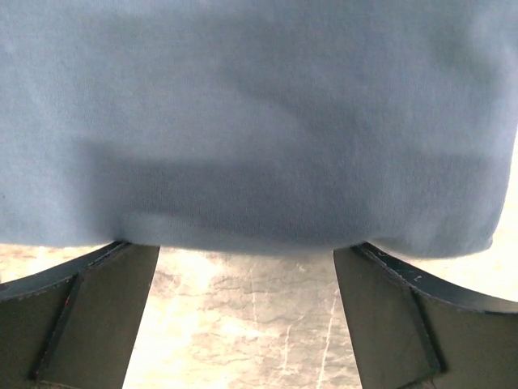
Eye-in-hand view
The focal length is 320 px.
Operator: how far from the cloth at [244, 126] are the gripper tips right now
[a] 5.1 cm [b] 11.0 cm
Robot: [a]
